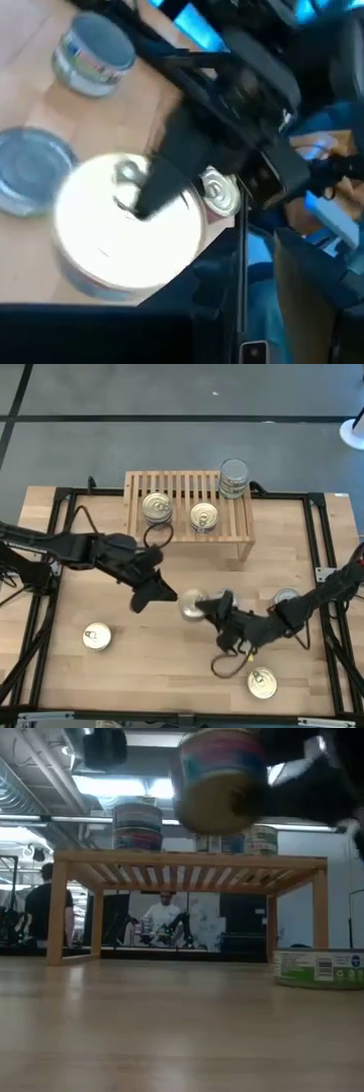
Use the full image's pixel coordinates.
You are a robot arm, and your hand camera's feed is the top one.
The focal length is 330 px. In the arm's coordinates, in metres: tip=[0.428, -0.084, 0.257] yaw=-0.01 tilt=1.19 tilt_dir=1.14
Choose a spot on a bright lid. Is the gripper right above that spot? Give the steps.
Bright lid: at (101, 243)
Going straight down, the gripper lands at: (10, 352)
Gap right in the image ~ -0.012 m, ignoring height (the point only appears right of the landing spot because of the viewpoint)
Gap up in the image ~ 0.032 m
Image right, in the arm's axes = (cos(yaw), sin(yaw)) = (cos(-0.01), sin(-0.01)) = (1.000, -0.010)
Image up, in the arm's axes = (-sin(yaw), cos(yaw)) = (0.010, 1.000)
Move = gap right * image right + gap up * image up = -0.012 * (1.000, -0.010) + 0.032 * (0.010, 1.000) = (-0.012, 0.032) m
Goal = tip + move = (0.428, -0.084) + (-0.012, 0.032) = (0.416, -0.052) m
Distance to move = sqrt((-0.012)**2 + 0.032**2) = 0.034 m
Lined up (within 0.02 m)? 0.034 >= 0.02, so no
